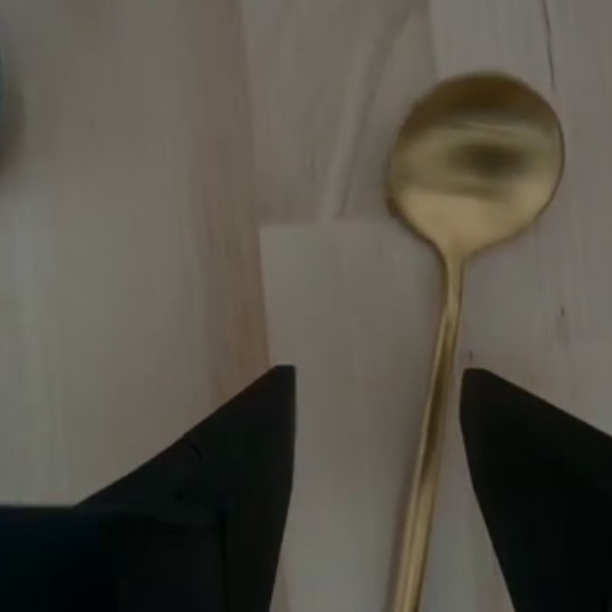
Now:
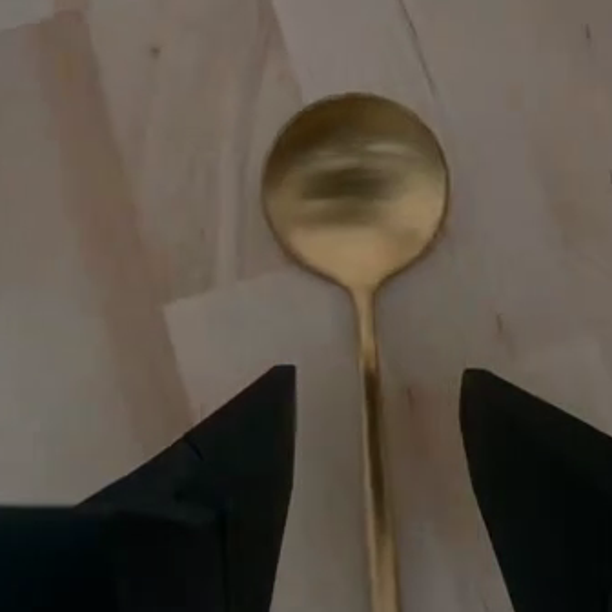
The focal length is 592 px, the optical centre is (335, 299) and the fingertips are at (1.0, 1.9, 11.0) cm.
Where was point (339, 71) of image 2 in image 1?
[476, 46]
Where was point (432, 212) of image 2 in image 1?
[538, 199]
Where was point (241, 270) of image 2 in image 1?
[342, 210]
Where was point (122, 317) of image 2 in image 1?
[217, 231]
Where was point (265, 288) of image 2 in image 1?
[361, 233]
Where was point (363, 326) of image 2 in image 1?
[450, 290]
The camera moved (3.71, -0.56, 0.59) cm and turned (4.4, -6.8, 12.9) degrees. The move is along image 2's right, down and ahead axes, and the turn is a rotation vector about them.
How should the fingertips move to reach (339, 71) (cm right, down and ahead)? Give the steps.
Same point in image 1: (476, 46)
Lens distortion: small
Without the rotation = (476, 46) rotated by (-4.4, 6.8, -12.9) degrees = (490, 59)
Disparity in x = 490 - 339 = 151 px
Pixels from centre = 490 - 335 = 155 px
Depth = (focal length × move right - pixels from centre × move ahead) / disparity = (592 × 3.71 - 155 × 0.59) / 151 = (2196.32 - 91.45) / 151 = 2104.87 / 151 = 13.9 cm
Right of the camera = (x - centre x) × depth / focal length = (339 - 335) × 13.9 / 592 = 0.1 cm
Down from the camera = (y - centre y) × depth / focal length = (71 - 299) × 13.9 / 592 = -5.4 cm
Offset = (right, down, depth) - fingertips = (0.1, -5.4, 13.9) - (1.0, 1.9, 11.0) = (-0.9, -7.3, 2.9) cm
If I closed now, would that point be between the fingertips? no
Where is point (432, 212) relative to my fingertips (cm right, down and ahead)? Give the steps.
Same point in image 1: (538, 199)
Lens distortion: small
Without the rotation = (538, 199) rotated by (-4.4, 6.8, -12.9) degrees = (592, 189)
Disparity in x = 592 - 432 = 160 px
Pixels from centre = 592 - 335 = 257 px
Depth = (focal length × move right - pixels from centre × move ahead) / disparity = (592 × 3.71 - 257 × 0.59) / 160 = (2196.32 - 151.63) / 160 = 2044.69 / 160 = 12.8 cm
Right of the camera = (x - centre x) × depth / focal length = (432 - 335) × 12.8 / 592 = 2.1 cm
Down from the camera = (y - centre y) × depth / focal length = (212 - 299) × 12.8 / 592 = -1.9 cm
Offset = (right, down, depth) - fingertips = (2.1, -1.9, 12.8) - (1.0, 1.9, 11.0) = (1.1, -3.8, 1.8) cm
If I closed now, would that point be between the fingertips? no
